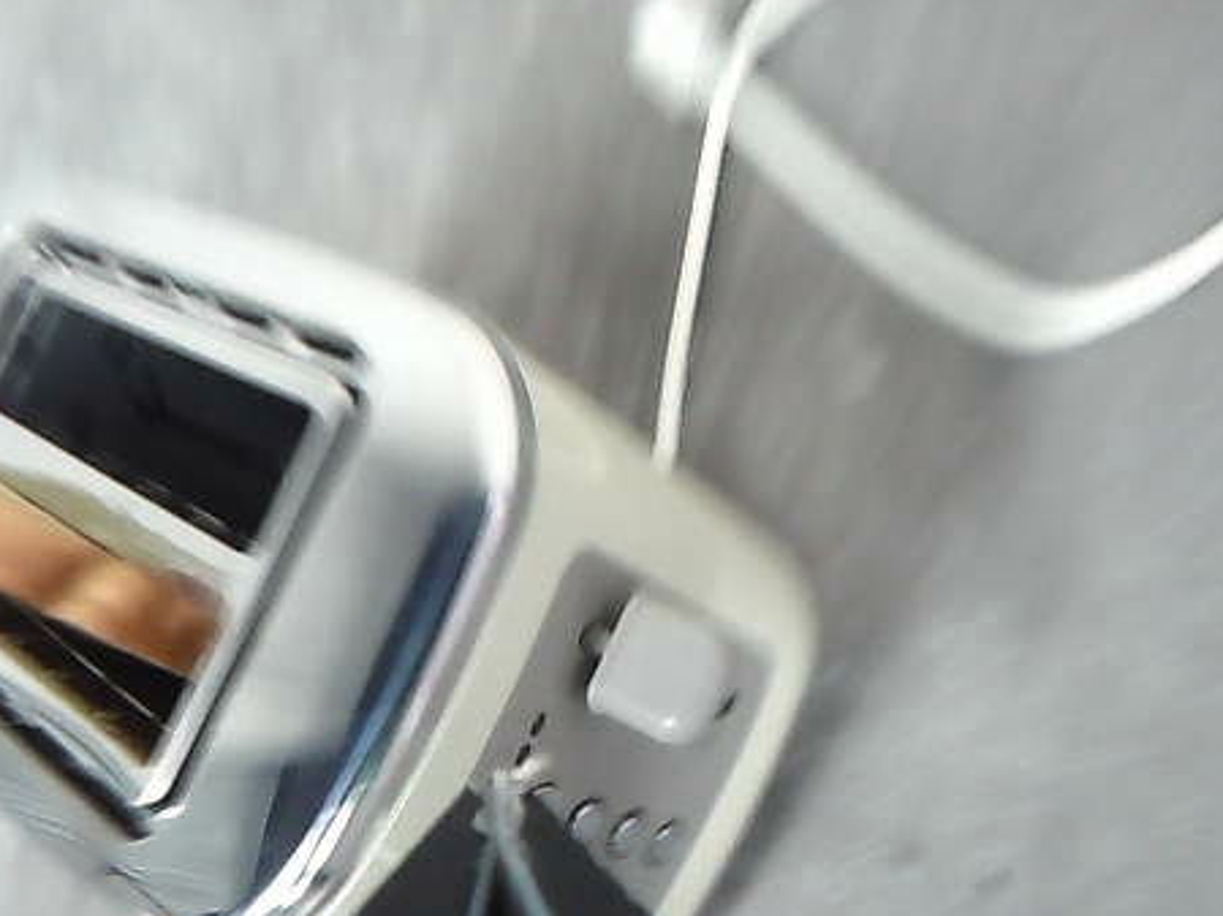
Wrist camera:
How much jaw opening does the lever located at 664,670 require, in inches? Somewhere near 1.1 inches.
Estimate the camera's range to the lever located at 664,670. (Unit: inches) That's 9.8 inches.
